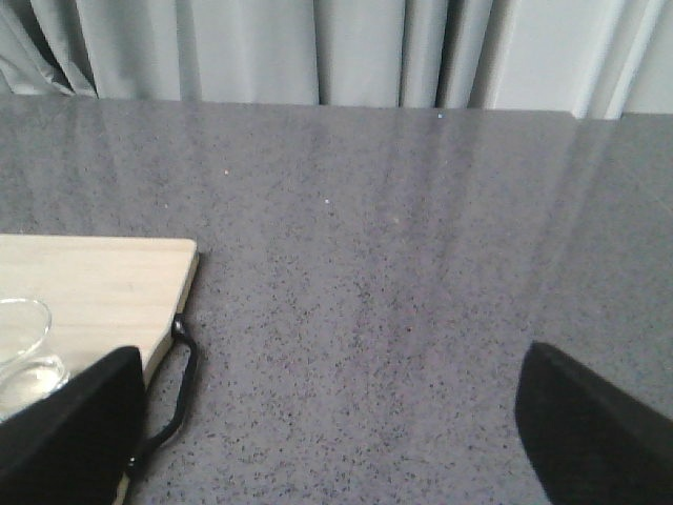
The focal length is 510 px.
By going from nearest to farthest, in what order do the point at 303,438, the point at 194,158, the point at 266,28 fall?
1. the point at 303,438
2. the point at 194,158
3. the point at 266,28

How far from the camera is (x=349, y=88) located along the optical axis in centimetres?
70.1

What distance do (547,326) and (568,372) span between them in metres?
0.308

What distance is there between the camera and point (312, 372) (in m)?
0.340

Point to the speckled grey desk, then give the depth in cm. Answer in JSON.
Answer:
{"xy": [400, 264], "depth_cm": 43.4}

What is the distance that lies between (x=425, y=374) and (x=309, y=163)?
298 mm

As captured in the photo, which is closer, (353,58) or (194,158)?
(194,158)

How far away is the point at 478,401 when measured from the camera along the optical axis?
0.329 m

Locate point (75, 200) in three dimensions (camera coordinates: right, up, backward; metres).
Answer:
(-0.249, 0.038, -0.488)

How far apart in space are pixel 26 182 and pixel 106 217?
0.111 metres

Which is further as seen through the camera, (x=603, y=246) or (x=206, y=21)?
(x=206, y=21)

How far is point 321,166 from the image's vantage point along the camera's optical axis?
565mm

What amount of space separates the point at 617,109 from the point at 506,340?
494 millimetres

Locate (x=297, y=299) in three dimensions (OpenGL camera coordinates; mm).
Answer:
(-33, -44, -395)

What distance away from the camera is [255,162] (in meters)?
0.565

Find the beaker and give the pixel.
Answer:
(23, 348)

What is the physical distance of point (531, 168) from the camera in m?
0.580

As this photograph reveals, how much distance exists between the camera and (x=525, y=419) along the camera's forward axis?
116mm

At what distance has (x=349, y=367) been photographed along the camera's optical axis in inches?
13.58
